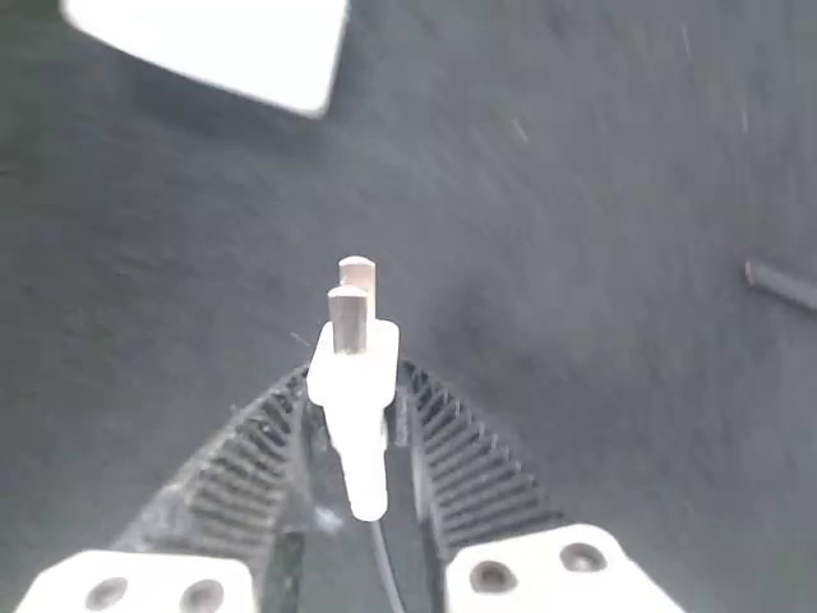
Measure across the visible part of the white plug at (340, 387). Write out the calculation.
True span ≈ 1.7 cm
Edges: (307, 385), (395, 391)
Span in the image = √((395 − 307)² + (391 − 385)²) = 88 px
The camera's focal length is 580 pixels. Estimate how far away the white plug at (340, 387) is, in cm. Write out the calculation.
Depth = focal length × true span ÷ span in the image = 580 × 1.7 ÷ 88 = 11.2 cm
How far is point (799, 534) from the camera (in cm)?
17.4
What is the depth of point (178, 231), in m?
0.147
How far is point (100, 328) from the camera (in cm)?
15.0
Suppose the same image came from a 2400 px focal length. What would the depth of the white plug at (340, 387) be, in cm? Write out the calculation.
Depth = focal length × true span ÷ span in the image = 2400 × 1.7 ÷ 88 = 46.4 cm
